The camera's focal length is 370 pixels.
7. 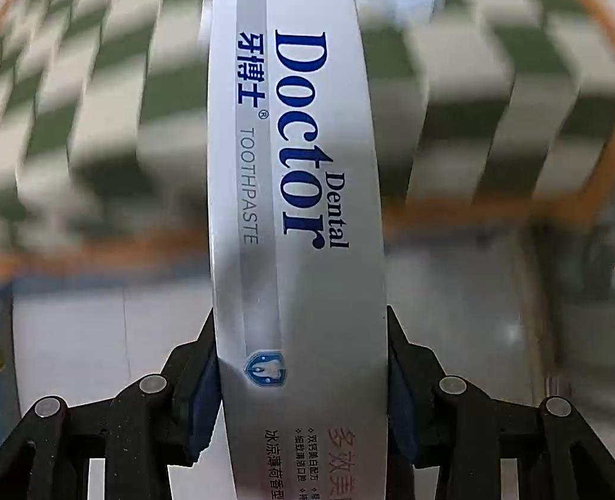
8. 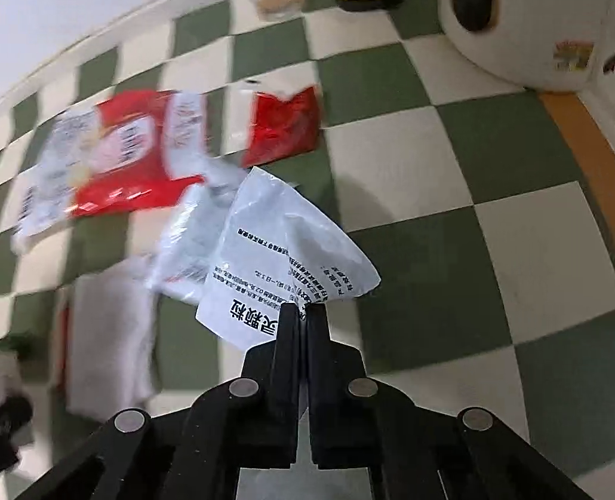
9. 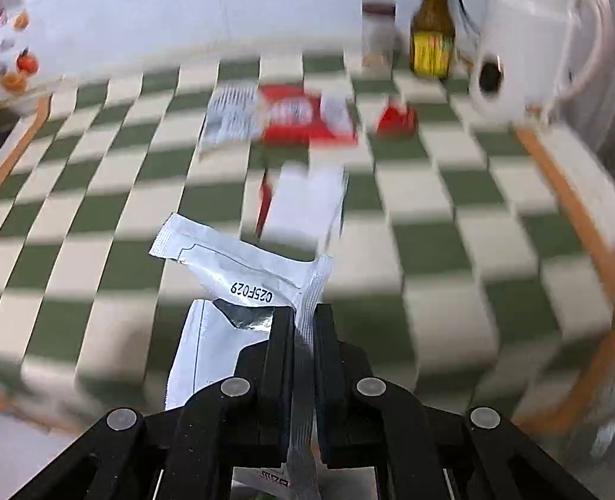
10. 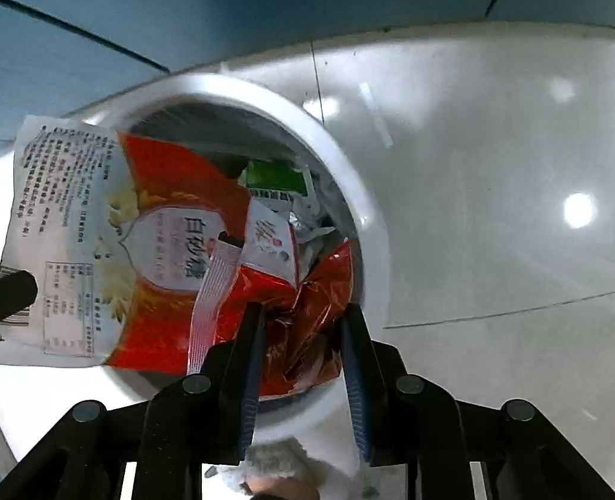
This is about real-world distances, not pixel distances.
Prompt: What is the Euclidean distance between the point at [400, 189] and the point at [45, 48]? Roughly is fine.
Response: 333 mm

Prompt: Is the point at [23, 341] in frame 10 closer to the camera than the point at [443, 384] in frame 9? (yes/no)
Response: yes

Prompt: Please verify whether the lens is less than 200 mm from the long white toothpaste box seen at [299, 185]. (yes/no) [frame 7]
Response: yes

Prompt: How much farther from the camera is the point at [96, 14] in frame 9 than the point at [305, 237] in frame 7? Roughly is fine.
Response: 360 mm

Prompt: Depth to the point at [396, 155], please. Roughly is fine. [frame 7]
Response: 249 mm

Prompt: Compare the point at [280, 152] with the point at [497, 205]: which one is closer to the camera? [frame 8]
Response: the point at [497, 205]

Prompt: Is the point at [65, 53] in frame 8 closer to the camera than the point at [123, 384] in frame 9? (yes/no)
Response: no

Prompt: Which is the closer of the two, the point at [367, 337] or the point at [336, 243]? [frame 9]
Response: the point at [367, 337]

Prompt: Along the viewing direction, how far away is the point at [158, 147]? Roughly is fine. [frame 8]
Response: 232 mm

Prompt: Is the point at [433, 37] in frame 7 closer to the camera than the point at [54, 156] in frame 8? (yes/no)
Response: yes

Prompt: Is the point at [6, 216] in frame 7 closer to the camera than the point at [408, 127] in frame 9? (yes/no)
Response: yes

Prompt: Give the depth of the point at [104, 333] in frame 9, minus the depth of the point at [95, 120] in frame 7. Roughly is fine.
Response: 62 mm

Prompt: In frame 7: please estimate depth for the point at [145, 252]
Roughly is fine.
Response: 343 mm

